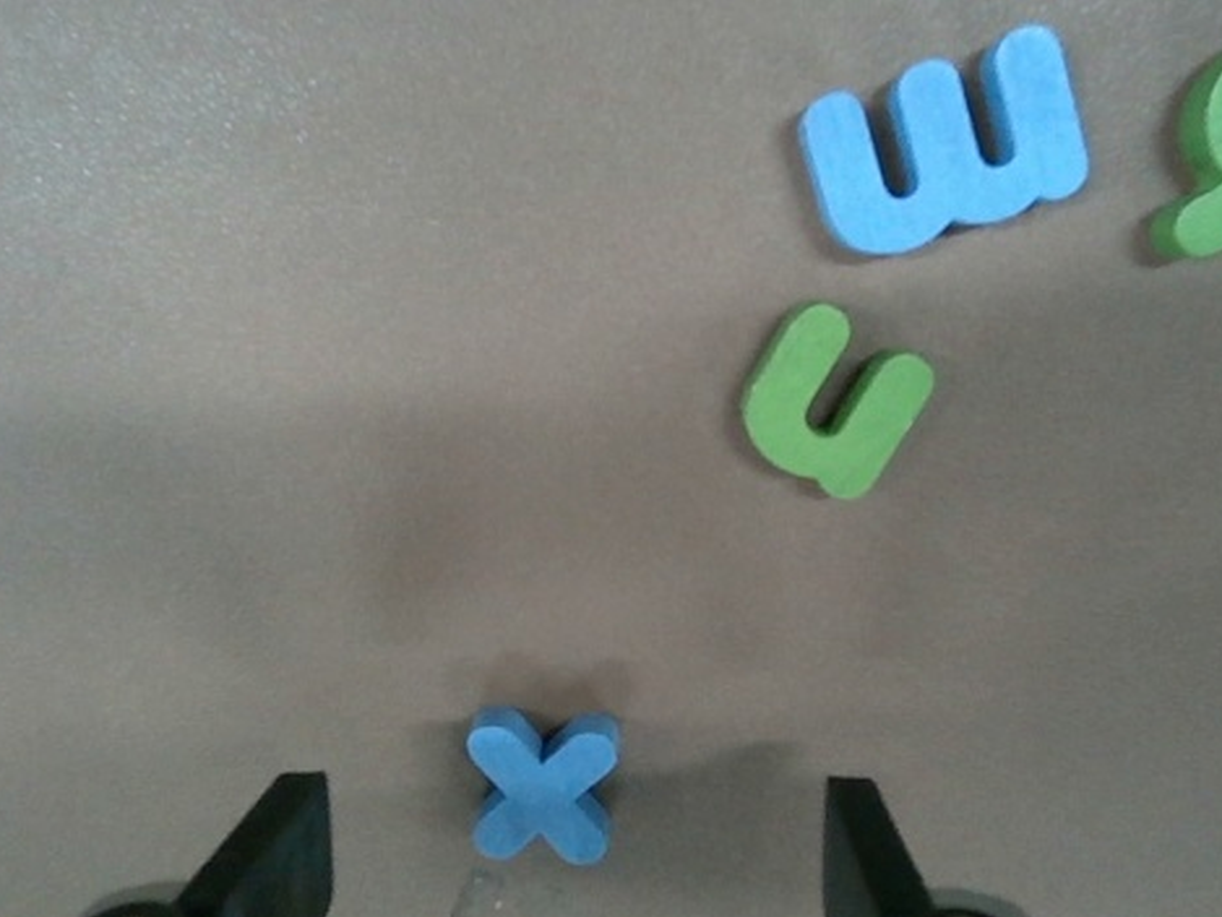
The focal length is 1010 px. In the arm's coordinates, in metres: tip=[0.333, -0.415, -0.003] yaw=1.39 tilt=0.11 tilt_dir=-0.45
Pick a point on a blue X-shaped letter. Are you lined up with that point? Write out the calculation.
Blue X-shaped letter: at (540, 780)
Spot straight below the gripper: (576, 844)
Error right in the image ≈ -0.005 m
Error up in the image ≈ 0.011 m
Image right, in the arm's axes = (cos(yaw), sin(yaw)) = (cos(1.39), sin(1.39)) = (0.180, 0.984)
Image up, in the arm's axes = (-sin(yaw), cos(yaw)) = (-0.984, 0.180)
Move = error right · image right + error up · image up = -0.005 · (0.180, 0.984) + 0.011 · (-0.984, 0.180) = (-0.012, -0.003) m
Goal = tip + move = (0.333, -0.415) + (-0.012, -0.003) = (0.321, -0.418) m
Distance to move = √((-0.012)² + (-0.003)²) = 0.012 m
Lined up (within 0.02 m)? 0.012 < 0.02, so yes
